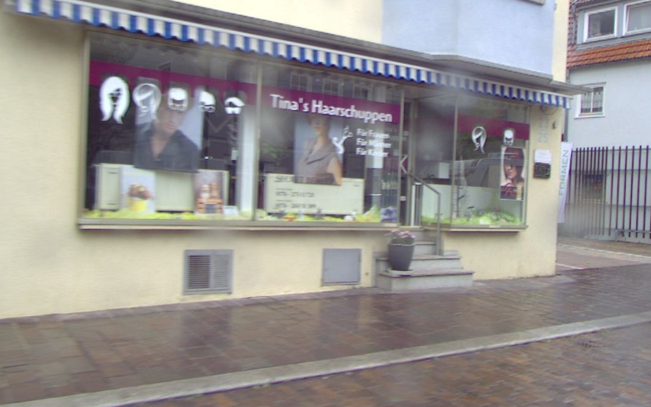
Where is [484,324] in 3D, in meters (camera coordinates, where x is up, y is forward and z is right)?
(-2.03, 10.80, 2.76)

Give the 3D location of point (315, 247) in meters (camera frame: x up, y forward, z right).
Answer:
(-0.60, 8.46, -0.14)

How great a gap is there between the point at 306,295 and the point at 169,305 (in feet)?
6.30

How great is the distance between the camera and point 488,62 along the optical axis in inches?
369

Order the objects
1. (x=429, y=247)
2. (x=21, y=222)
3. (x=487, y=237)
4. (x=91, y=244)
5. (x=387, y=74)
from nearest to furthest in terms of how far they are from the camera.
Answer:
(x=21, y=222) → (x=91, y=244) → (x=387, y=74) → (x=429, y=247) → (x=487, y=237)

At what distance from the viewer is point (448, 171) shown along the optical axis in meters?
9.74

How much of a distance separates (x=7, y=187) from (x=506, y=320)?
27.0 feet

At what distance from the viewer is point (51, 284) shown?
21.2ft

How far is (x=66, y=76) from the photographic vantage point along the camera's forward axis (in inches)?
253

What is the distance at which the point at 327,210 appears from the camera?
8517mm

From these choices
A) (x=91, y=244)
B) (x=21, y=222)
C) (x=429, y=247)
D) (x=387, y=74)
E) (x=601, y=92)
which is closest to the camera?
(x=21, y=222)

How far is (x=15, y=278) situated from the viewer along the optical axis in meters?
6.21

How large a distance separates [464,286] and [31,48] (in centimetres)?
672

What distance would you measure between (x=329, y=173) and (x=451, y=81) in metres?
2.46

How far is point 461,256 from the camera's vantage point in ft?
33.3

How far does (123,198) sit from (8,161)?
4.13 ft

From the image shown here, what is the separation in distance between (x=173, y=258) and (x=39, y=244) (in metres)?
1.56

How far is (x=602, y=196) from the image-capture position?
2064cm

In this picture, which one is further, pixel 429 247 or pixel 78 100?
pixel 429 247

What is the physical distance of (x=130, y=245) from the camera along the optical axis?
6929 millimetres

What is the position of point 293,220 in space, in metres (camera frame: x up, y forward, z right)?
(-0.22, 8.02, -0.44)

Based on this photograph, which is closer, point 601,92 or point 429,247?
point 429,247
